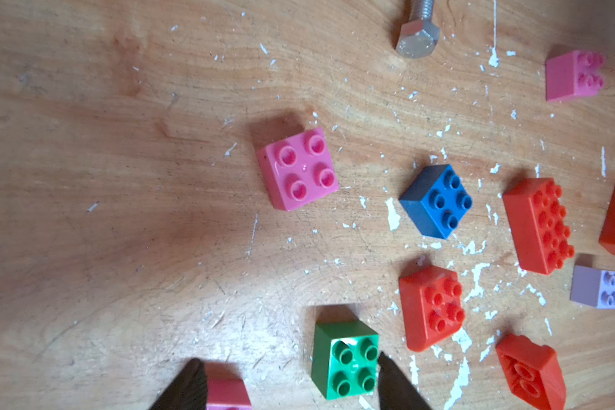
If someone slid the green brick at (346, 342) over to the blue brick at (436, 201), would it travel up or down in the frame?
Up.
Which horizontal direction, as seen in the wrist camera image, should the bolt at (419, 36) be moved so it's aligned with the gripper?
Left.
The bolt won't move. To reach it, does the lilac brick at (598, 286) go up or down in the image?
Up.
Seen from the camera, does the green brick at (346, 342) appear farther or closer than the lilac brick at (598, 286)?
Closer.
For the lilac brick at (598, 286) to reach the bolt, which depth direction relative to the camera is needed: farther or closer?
Closer.
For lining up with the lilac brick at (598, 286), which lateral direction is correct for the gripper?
Right.
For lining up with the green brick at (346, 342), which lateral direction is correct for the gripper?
Right.
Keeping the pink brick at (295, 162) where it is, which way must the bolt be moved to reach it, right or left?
Left.
